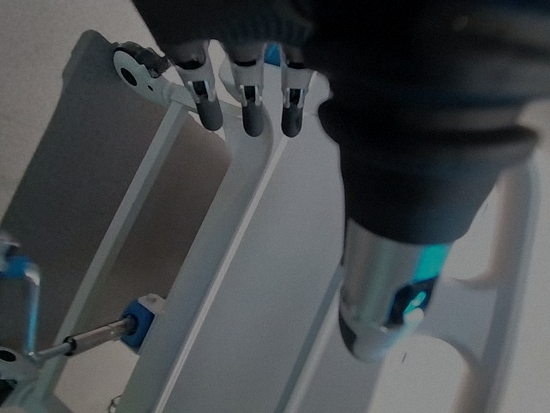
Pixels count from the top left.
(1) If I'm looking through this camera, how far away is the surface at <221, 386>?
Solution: Close to 26.1cm.
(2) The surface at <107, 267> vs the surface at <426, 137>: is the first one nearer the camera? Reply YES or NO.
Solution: NO.
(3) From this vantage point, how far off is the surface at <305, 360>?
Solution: Its depth is about 24.9cm.
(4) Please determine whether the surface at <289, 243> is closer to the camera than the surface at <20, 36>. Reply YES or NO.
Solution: YES.
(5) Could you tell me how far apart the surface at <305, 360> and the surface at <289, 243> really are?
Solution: Around 11.1cm, point to point.
